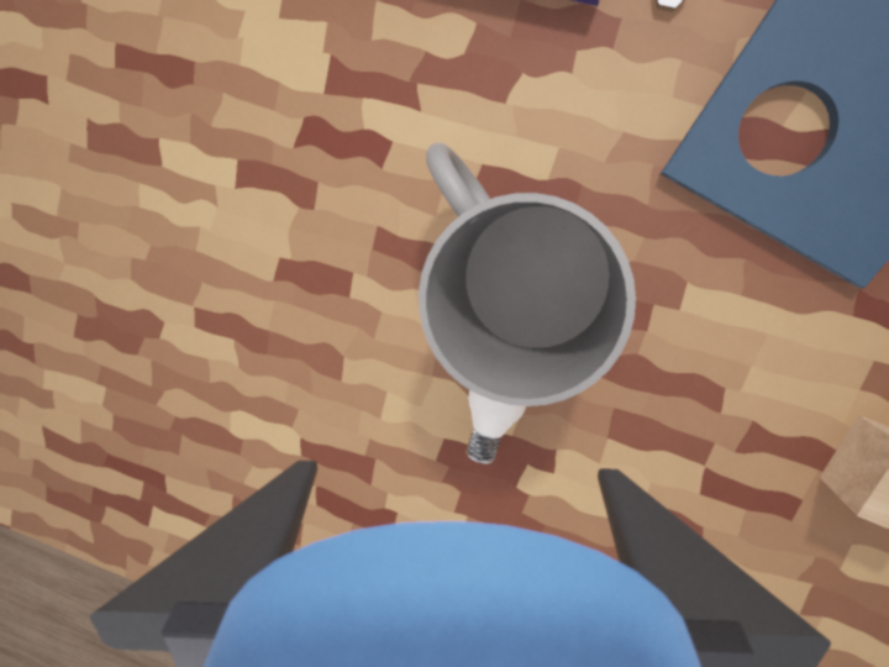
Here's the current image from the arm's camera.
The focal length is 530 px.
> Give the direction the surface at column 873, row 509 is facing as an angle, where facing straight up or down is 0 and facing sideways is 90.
0°.
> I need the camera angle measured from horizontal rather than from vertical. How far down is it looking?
72°.
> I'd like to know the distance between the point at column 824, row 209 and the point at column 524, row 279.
14 centimeters.
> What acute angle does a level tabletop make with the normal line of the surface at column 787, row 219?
90°.
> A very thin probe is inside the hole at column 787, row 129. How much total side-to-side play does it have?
4 centimeters.
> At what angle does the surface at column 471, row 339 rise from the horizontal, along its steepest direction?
90°.
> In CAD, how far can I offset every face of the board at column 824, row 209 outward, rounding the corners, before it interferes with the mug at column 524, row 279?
4 centimeters.
